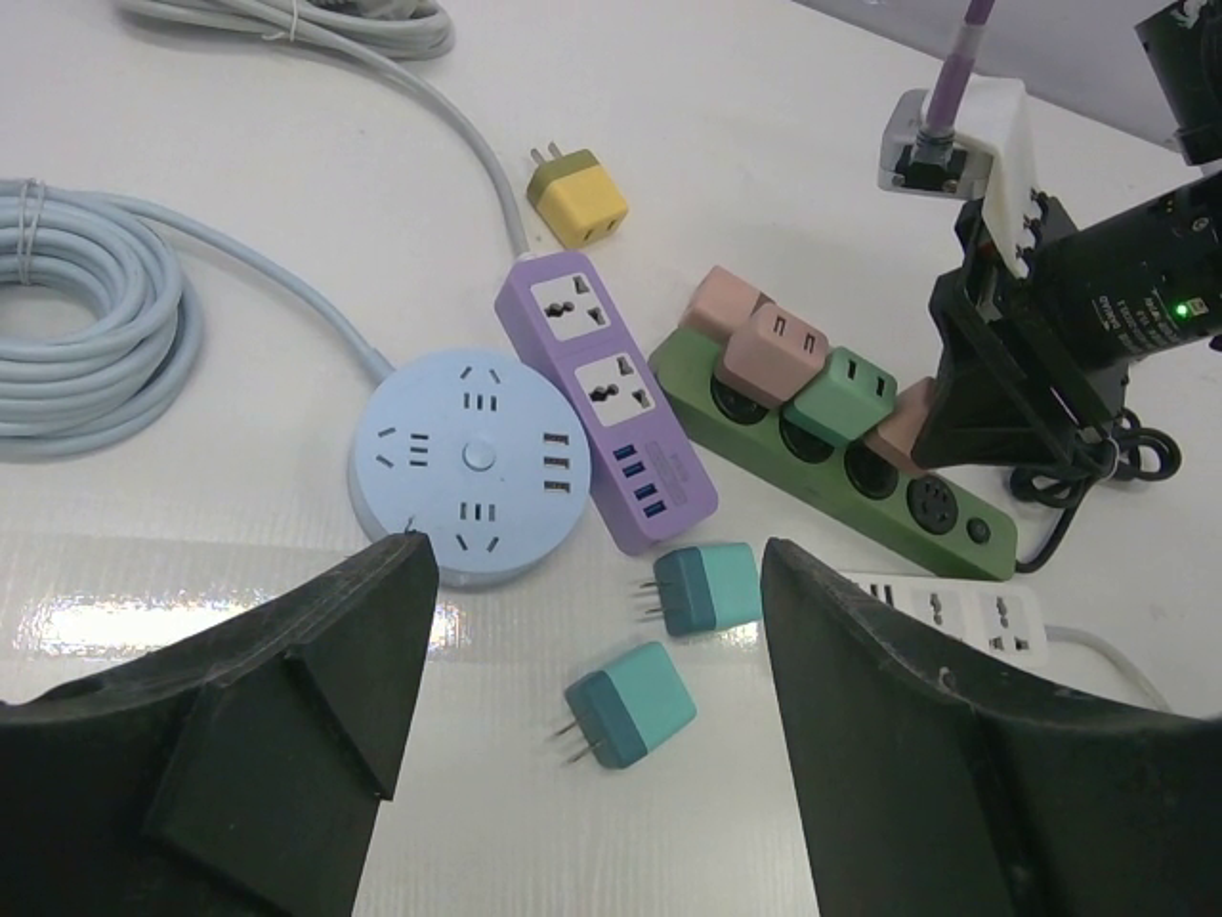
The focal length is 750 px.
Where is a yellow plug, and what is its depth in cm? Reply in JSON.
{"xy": [575, 195], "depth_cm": 41.7}
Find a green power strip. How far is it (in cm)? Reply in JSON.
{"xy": [965, 539], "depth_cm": 43.6}
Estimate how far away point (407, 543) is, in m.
0.135
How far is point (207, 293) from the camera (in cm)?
34.6
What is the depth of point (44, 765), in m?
0.050
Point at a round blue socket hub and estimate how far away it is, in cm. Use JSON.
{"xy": [468, 457], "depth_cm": 33.6}
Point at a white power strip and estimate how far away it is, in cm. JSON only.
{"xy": [995, 619], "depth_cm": 42.1}
